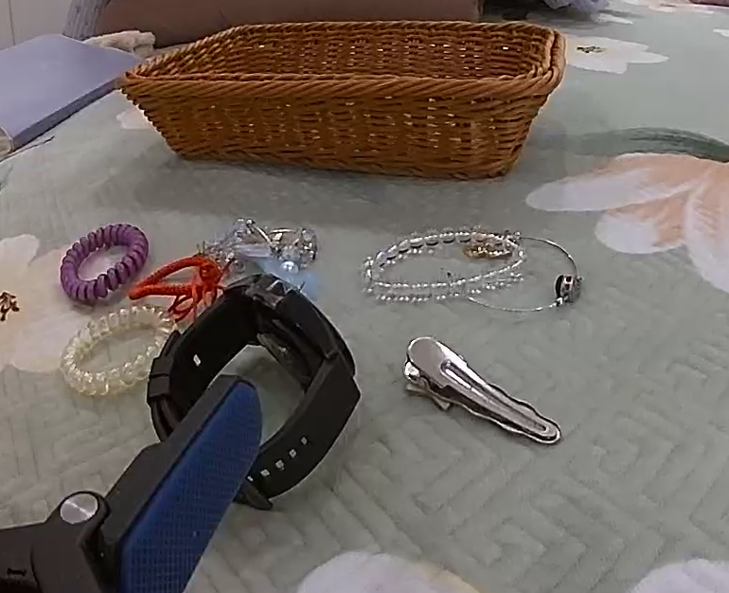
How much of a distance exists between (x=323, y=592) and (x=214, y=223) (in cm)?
21.5

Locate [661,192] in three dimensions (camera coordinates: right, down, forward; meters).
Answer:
(0.162, -0.055, 0.287)

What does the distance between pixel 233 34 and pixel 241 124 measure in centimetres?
16.9

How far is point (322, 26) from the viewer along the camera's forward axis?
0.46m

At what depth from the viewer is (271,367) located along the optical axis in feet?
0.70

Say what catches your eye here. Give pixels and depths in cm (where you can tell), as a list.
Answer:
- wicker basket (343, 104): 30.4 cm
- watch (256, 379)
- bead bracelet (448, 263)
- silver hair clip (480, 389): 18.4 cm

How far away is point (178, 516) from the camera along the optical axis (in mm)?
85

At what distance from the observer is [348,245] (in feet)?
0.91

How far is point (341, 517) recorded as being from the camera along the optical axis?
158 mm

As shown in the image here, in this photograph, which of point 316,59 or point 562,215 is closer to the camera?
point 562,215

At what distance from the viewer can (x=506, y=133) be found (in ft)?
0.96

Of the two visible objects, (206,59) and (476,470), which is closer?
(476,470)

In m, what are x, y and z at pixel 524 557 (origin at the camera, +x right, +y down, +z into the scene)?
(0.038, 0.070, 0.139)

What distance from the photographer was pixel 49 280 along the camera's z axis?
0.912 feet

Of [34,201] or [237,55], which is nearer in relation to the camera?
[34,201]

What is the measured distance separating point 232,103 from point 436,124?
0.416 feet

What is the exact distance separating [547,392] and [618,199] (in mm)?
149

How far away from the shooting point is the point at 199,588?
0.466ft
